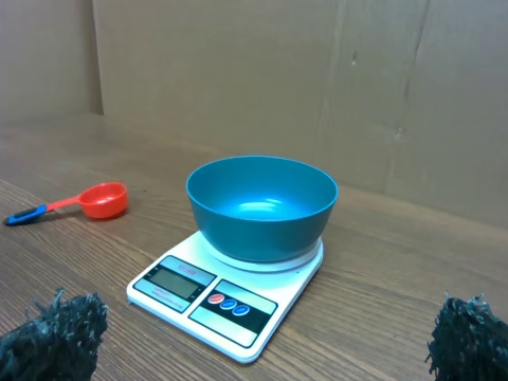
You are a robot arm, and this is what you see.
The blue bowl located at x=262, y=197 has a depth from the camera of 46.1 cm.
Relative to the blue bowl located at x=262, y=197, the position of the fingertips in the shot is lower.
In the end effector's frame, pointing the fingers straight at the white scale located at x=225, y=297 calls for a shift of 4.7 cm to the left and 16.3 cm down.
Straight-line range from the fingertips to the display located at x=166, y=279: 28.4 cm.
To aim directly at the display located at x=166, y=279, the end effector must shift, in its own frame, down.
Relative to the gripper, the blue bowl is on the left.
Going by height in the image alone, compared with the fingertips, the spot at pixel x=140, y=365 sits lower.
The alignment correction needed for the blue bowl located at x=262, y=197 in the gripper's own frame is 1.6 cm to the left and 13.0 cm down.
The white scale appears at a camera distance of 33.3 cm.
